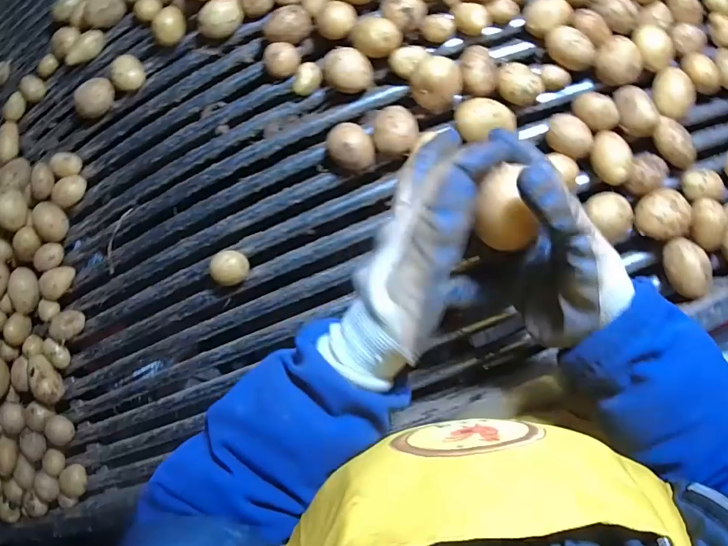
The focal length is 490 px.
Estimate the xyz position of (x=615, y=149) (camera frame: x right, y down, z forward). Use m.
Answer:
(0.232, -0.120, 0.400)

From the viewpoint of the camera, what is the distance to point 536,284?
323 millimetres

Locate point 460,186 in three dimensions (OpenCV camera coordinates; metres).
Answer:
(0.054, -0.049, 0.266)

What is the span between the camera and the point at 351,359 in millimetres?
285

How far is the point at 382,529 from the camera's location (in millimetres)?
161

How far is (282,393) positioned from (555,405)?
255mm

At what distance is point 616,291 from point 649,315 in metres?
0.031

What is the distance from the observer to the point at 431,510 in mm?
166

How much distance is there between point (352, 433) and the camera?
28.2 centimetres

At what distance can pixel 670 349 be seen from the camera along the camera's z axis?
0.267 meters

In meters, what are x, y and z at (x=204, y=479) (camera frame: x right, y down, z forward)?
(-0.108, 0.135, 0.289)

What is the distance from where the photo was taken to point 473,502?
0.547 ft

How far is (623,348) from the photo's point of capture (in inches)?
10.72

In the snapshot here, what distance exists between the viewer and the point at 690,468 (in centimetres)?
24.4
